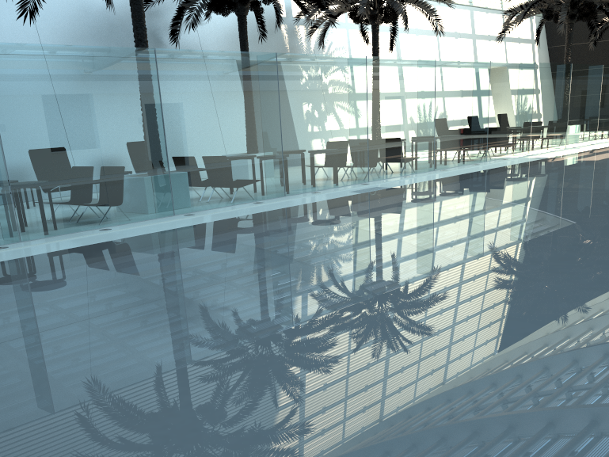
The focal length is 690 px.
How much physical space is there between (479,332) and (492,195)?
851 cm

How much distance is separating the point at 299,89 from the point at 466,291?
361 inches

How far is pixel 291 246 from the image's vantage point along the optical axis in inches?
349

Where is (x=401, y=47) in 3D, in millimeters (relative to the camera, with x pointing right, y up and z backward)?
(3779, 6822, -28952)

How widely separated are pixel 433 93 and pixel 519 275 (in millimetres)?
12266

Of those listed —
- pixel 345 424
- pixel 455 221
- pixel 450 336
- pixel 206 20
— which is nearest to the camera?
pixel 345 424

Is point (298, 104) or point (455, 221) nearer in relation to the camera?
point (455, 221)

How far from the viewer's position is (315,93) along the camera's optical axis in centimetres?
1493

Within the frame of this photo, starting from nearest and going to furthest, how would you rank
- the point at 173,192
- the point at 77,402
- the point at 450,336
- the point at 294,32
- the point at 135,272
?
1. the point at 77,402
2. the point at 450,336
3. the point at 135,272
4. the point at 173,192
5. the point at 294,32

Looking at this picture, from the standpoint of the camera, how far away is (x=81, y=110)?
35.9 ft

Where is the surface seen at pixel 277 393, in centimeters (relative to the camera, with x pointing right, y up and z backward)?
(-16, -95, -396)

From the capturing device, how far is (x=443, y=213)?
36.3 feet

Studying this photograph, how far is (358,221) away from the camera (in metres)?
10.7

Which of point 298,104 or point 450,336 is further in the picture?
point 298,104

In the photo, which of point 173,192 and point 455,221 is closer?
point 455,221

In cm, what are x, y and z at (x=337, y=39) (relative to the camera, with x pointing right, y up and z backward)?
(116, 643, -2605)

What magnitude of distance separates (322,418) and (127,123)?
8896mm

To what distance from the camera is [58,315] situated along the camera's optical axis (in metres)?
6.05

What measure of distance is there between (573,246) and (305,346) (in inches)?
170

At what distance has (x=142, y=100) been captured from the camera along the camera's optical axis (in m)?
11.8

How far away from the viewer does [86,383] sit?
429 centimetres

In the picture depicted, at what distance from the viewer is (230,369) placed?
442 cm

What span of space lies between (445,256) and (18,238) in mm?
6211
